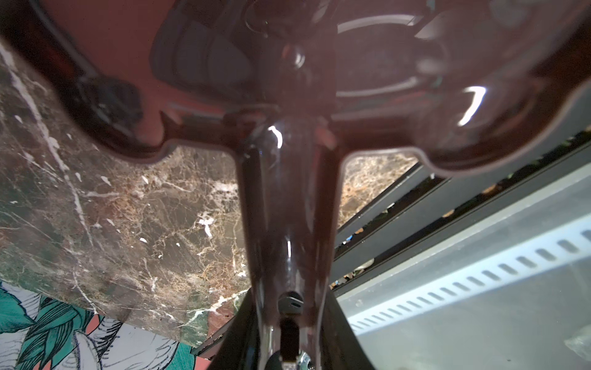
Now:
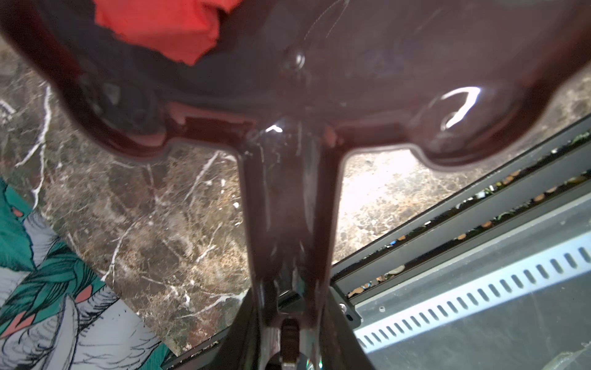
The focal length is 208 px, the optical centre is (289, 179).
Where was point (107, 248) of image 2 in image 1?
[76, 293]
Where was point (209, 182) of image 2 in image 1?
[98, 225]
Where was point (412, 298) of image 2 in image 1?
[391, 291]
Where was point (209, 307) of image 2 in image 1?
[193, 319]
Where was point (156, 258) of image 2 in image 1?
[119, 294]
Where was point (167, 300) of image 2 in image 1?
[156, 319]
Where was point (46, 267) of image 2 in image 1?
[44, 316]
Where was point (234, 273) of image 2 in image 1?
[193, 295]
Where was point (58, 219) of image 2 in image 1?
[18, 280]
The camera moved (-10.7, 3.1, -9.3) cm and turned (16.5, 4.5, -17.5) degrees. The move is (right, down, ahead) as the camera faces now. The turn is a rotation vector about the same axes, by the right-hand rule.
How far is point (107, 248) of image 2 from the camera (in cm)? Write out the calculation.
Same point in image 1: (76, 293)
Lens distortion: small, but non-square pixels can throw off triangulation
Estimated depth ≈ 34.8 cm
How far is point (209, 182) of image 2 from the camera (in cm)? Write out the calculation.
Same point in image 1: (98, 225)
Lens distortion: small
With the camera's turn undone = (98, 225) rotated by (-16.5, -4.5, 17.5) degrees = (34, 224)
Shift in x = 34 - 209 = -175 px
Pixels from centre = 34 - 289 = -255 px
Depth = (focal length * move right - pixels from centre * move ahead) / shift = (208 * (-10.7) - (-255) * (-9.3)) / (-175) = (-2225.6 - 2371.5) / (-175) = -4597.1 / (-175) = 26.3 cm
